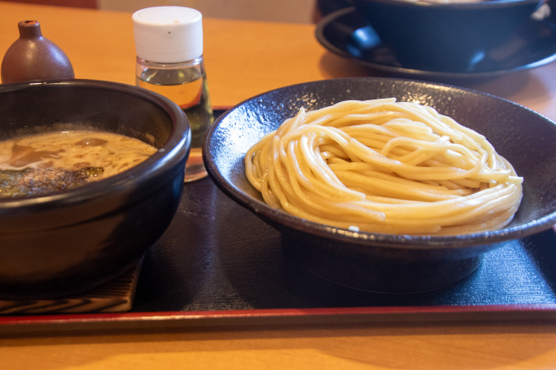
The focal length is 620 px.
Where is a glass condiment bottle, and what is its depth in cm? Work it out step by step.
Pixel: (176, 69)
Edge pixels: (158, 6), (206, 174)
Span in the image = √((206 - 158)² + (174 - 6)²) = 175 px
Actual span ≈ 12.2 cm
Depth = focal length × actual span / span in the image = 620 × 12.2 / 175 = 43.2 cm
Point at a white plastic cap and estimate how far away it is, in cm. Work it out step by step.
Pixel: (168, 34)
Edge pixels: (133, 32), (202, 36)
Span in the image = √((202 - 133)² + (36 - 32)²) = 69 px
Actual span ≈ 4.6 cm
Depth = focal length × actual span / span in the image = 620 × 4.6 / 69 = 41.3 cm
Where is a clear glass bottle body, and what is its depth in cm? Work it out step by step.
Pixel: (186, 97)
Edge pixels: (166, 64), (206, 174)
Span in the image = √((206 - 166)² + (174 - 64)²) = 117 px
Actual span ≈ 8.5 cm
Depth = focal length × actual span / span in the image = 620 × 8.5 / 117 = 45.0 cm
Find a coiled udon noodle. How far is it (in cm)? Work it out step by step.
Pixel: (385, 170)
Edge pixels: (247, 155), (519, 185)
Span in the image = √((519 - 247)² + (185 - 155)²) = 274 px
Actual span ≈ 17.2 cm
Depth = focal length × actual span / span in the image = 620 × 17.2 / 274 = 38.9 cm
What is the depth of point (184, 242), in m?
0.387
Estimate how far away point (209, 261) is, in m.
0.373
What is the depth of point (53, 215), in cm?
28.7
